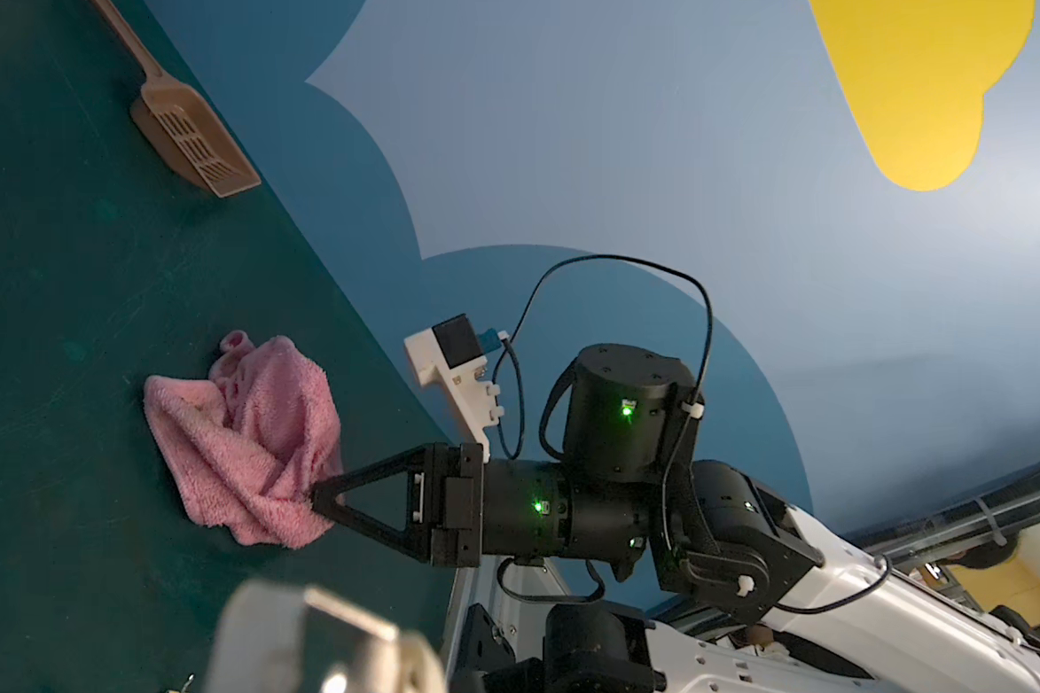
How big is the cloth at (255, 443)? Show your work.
Actual span: about 13.6 cm
Edges: (219, 358), (300, 546)
Span in the image = sqrt((300 - 219)^2 + (546 - 358)^2) = 205 px
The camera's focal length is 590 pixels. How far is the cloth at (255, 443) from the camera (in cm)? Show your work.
Distance = focal length * actual span / span in the image = 590 * 13.6 / 205 = 39.1 cm
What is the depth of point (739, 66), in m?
0.540
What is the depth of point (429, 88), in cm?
59.0
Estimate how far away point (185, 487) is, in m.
0.334
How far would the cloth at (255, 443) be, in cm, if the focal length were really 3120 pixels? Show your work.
Distance = focal length * actual span / span in the image = 3120 * 13.6 / 205 = 207.0 cm
